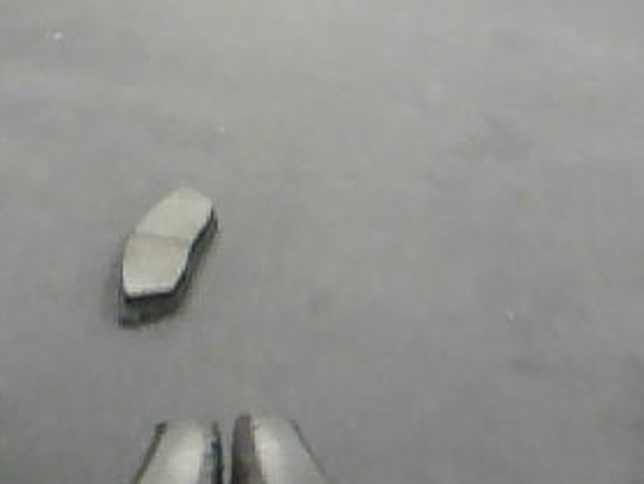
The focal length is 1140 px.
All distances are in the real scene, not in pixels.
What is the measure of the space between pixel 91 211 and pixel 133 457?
187 mm

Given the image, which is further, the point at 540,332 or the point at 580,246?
the point at 580,246

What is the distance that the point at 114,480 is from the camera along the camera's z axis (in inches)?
16.74

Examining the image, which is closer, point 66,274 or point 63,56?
point 66,274

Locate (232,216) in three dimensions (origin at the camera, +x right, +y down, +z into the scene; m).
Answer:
(-0.047, -0.013, 0.601)

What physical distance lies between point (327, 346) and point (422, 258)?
88 millimetres

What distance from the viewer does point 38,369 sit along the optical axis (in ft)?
1.557

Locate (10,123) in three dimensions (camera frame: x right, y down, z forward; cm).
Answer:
(-18.3, -7.0, 66.0)

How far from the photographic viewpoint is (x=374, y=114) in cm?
69.8

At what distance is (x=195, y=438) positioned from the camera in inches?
4.28

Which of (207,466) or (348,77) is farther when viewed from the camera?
(348,77)

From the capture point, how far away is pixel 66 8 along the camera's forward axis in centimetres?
79.2

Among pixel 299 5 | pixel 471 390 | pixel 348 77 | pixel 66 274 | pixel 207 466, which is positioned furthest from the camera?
pixel 299 5

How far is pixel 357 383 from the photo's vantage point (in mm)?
488

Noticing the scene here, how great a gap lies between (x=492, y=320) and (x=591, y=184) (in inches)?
7.94

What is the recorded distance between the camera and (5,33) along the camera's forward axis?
2.455 feet

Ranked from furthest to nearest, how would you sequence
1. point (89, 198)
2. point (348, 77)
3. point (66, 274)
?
point (348, 77)
point (89, 198)
point (66, 274)

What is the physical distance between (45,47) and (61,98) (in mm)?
68

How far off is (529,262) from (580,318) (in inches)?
1.95

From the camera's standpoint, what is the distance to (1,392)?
462mm

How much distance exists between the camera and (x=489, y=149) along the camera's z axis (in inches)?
25.36

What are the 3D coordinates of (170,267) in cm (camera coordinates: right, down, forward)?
(-7.1, 1.2, 53.0)

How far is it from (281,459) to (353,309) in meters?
0.429
